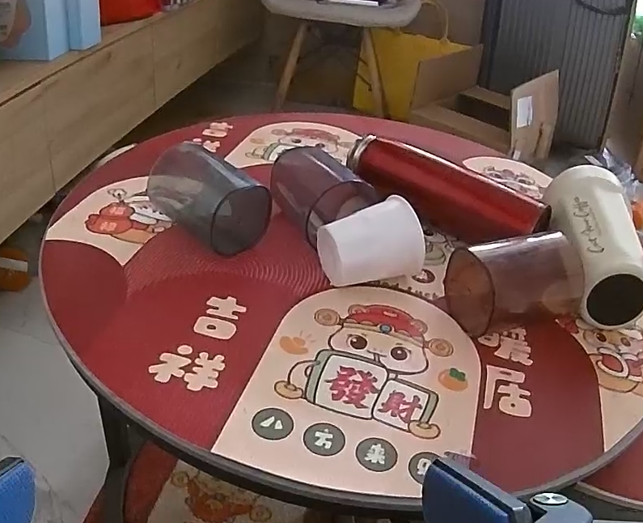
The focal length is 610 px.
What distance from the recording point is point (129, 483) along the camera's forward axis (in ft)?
2.431

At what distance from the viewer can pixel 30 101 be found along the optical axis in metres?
0.858

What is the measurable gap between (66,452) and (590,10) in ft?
5.753

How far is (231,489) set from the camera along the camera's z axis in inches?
29.67

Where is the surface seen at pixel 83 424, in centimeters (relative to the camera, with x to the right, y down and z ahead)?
(-36.0, 24.7, 84.5)

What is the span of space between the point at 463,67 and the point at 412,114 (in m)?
0.287

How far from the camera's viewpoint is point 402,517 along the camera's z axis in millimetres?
309

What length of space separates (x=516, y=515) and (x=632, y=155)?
205.2cm

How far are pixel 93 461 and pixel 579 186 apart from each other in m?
0.721

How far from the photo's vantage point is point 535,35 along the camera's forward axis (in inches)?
65.27

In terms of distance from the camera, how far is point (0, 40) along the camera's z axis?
0.894 metres

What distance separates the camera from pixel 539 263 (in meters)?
0.410

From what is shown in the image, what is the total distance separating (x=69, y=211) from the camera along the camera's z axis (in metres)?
0.513

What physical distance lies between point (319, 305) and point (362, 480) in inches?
5.97

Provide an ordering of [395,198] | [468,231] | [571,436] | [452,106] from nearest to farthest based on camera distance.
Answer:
[571,436], [395,198], [468,231], [452,106]

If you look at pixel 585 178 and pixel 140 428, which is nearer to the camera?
pixel 140 428

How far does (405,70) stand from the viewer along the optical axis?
71.70 inches

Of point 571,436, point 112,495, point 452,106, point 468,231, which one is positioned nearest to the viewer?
point 571,436

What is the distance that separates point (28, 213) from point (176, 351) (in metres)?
0.696

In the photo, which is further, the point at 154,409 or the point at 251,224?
the point at 251,224

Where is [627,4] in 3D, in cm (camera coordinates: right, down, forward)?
(95.4, -79.0, 155.5)

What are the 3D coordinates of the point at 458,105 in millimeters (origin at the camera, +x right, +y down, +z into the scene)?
(416, -467, 1741)

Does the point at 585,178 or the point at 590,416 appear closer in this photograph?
the point at 590,416
